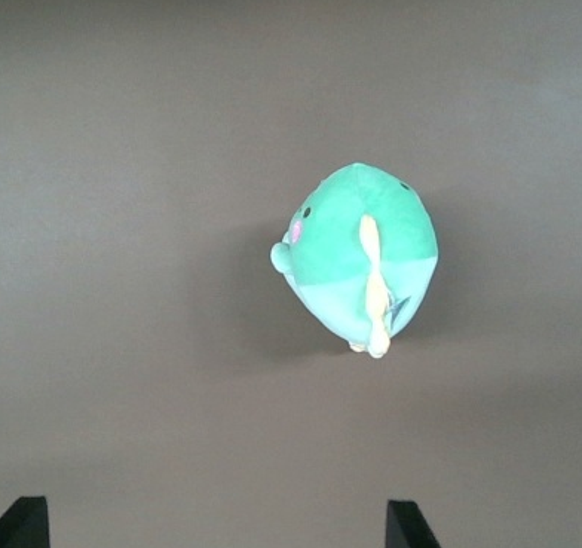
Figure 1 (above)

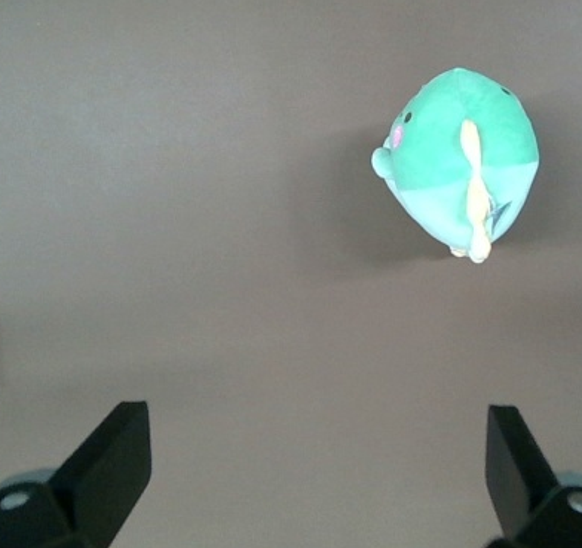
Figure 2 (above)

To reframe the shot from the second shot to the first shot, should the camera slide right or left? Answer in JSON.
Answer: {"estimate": "right"}
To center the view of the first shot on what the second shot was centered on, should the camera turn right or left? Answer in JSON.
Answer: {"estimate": "left"}
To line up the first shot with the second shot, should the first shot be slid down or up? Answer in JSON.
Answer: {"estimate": "up"}
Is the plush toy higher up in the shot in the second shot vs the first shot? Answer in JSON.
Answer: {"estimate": "yes"}
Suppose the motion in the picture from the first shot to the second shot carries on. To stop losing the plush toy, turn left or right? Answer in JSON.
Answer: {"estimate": "right"}
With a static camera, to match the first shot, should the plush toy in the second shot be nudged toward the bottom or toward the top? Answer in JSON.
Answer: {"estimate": "toward the bottom"}
